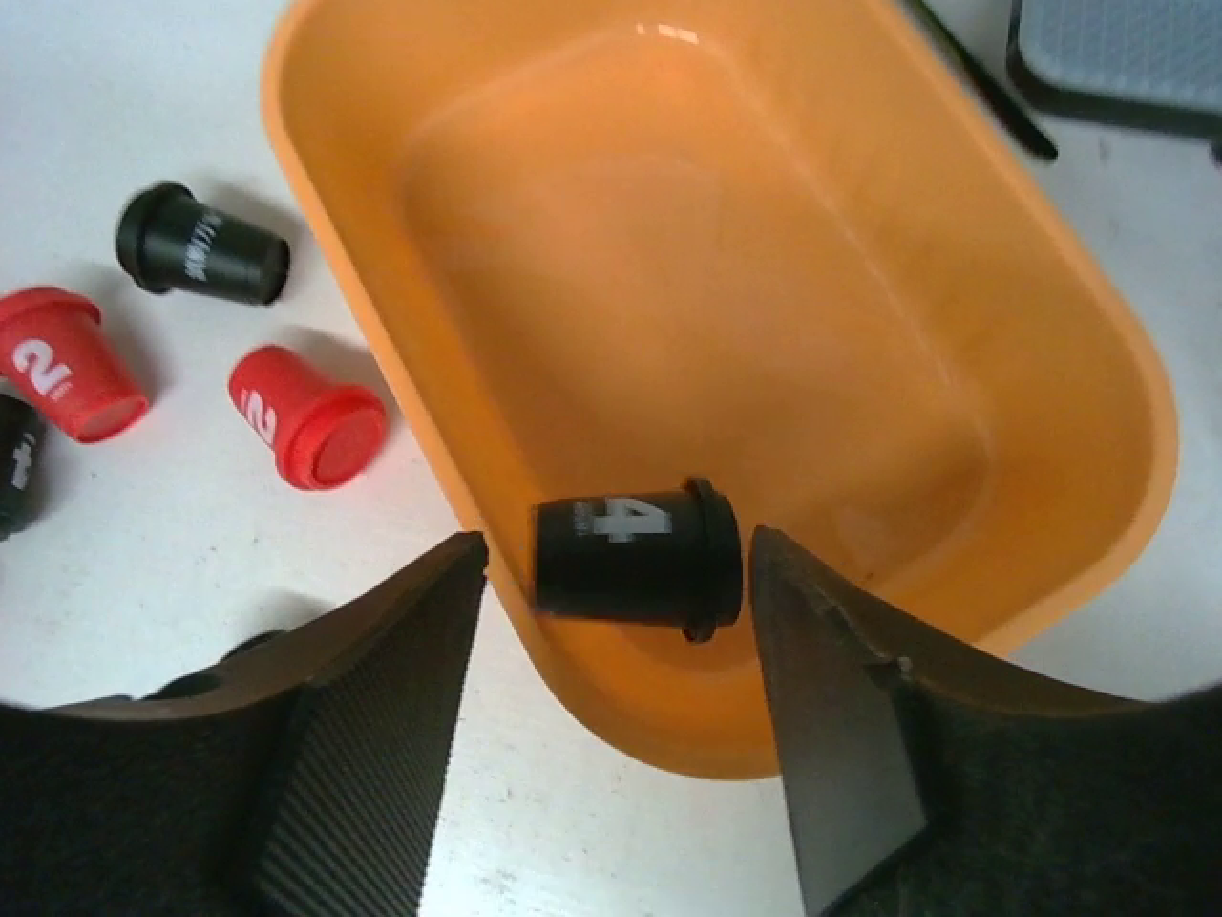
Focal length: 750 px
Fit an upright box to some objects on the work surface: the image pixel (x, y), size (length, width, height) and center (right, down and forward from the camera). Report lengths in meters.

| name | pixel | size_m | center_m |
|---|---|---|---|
| red cup | [321, 432] | [0.046, 0.033, 0.034] | [-0.094, -0.012, 0.229] |

